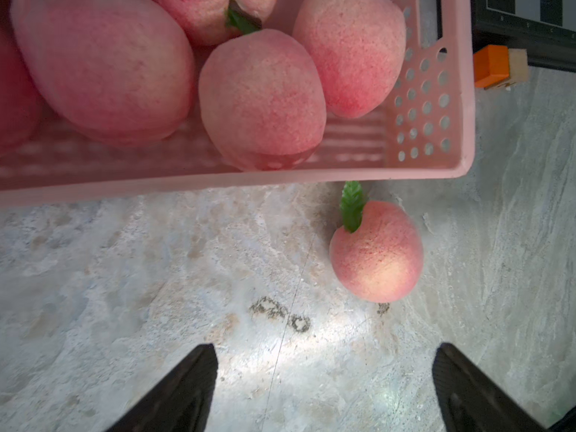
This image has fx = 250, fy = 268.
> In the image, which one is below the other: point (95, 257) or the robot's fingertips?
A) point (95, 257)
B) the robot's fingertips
B
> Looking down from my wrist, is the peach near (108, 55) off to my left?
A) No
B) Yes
B
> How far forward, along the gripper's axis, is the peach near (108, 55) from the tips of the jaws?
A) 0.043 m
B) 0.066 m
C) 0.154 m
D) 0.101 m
B
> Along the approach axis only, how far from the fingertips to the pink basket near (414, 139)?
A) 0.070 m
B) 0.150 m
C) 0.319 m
B
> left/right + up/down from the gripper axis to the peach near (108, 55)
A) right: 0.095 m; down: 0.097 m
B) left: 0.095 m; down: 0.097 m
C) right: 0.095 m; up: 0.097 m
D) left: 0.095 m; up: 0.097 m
D
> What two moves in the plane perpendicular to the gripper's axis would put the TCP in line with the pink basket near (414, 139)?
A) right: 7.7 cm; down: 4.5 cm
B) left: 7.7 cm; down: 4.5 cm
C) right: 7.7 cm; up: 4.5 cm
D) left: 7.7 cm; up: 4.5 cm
C
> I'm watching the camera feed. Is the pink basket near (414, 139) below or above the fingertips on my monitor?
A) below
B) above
B
